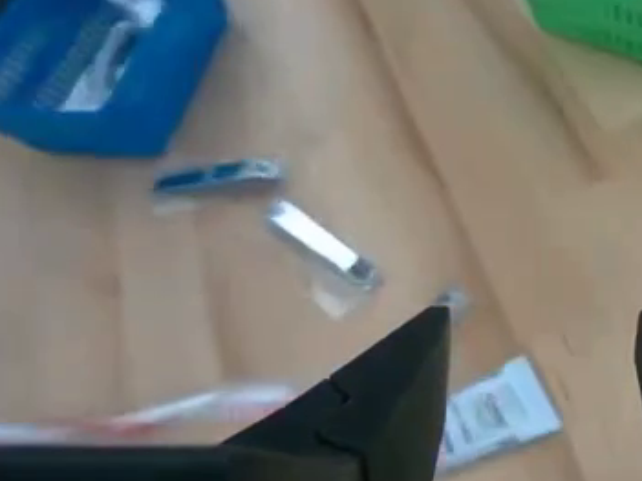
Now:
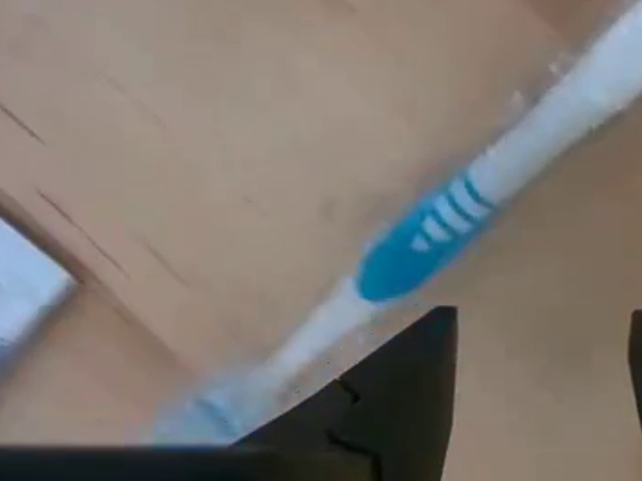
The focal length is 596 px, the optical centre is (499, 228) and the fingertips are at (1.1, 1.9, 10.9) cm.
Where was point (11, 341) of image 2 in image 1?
[520, 441]
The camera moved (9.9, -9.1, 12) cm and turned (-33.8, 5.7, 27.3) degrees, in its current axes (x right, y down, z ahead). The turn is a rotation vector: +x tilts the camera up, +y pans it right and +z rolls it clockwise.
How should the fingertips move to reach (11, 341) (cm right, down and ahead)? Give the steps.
Match in image 1: (520, 441)
Lens distortion: small
Corrected for the turn = (520, 441) rotated by (33.8, -5.7, -27.3) degrees = (471, 72)
Parallax in x = 471 − 11 = 460 px
Pixels from centre = 471 − 499 = -28 px
Depth = (focal length × move right − pixels from centre × move ahead) / parallax = (596 × 9.9 − (-28) × 12) / 460 = (5900.4 − (-336)) / 460 = 6236.4 / 460 = 13.6 cm
Right of the camera ≈ -11.3 cm
Down from the camera ≈ 2.6 cm
From the fingertips = (right, down, depth) − fingertips = (-11.3, 2.6, 13.6) − (1.1, 1.9, 10.9) = (-12.4, 0.7, 2.7) cm
Is that point where the fingertips would close? no
